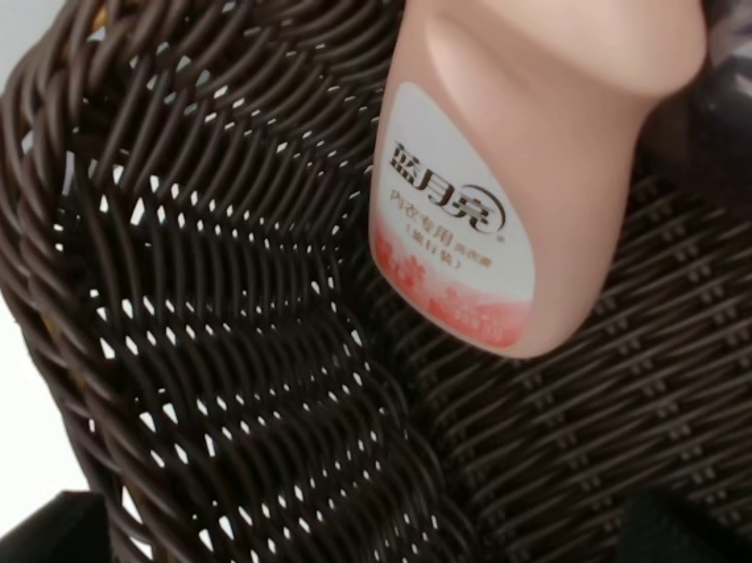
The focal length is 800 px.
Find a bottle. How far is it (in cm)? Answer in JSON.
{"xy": [519, 102], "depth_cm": 13.3}
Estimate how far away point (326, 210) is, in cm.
21.1
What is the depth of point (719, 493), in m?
0.193
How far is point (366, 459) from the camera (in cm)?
19.9
